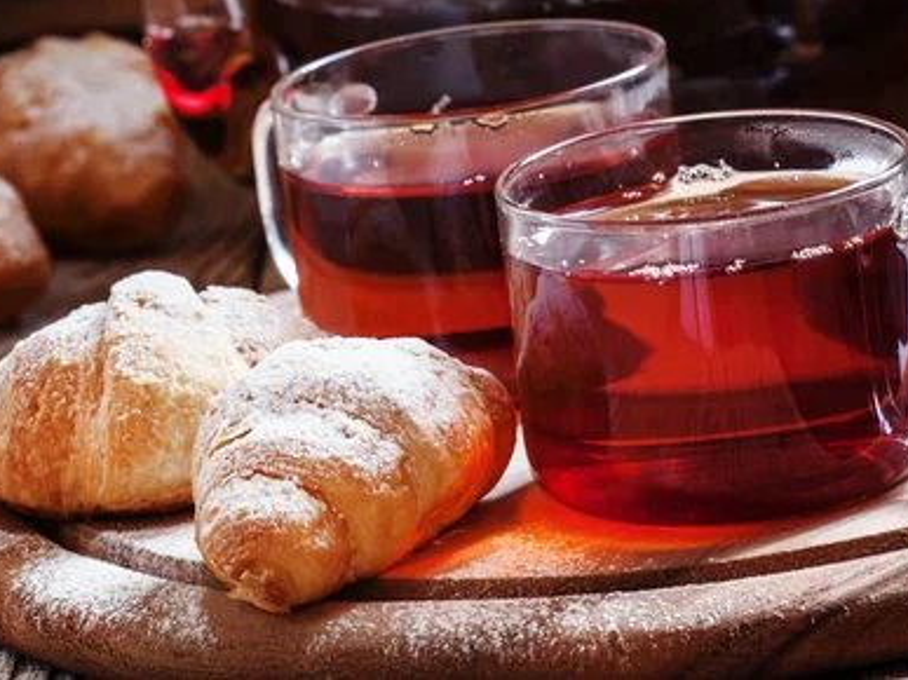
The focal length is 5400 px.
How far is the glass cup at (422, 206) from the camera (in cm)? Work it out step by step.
Edges: (258, 113), (670, 113)
True span ≈ 8.6 cm
Span in pixels = 670 − 258 = 412 px
Depth = focal length × true span ÷ span in pixels = 5400 × 8.6 ÷ 412 = 112.7 cm
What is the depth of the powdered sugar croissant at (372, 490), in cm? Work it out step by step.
Edges: (192, 454), (513, 454)
True span ≈ 6.2 cm
Span in pixels = 513 − 192 = 321 px
Depth = focal length × true span ÷ span in pixels = 5400 × 6.2 ÷ 321 = 104.3 cm
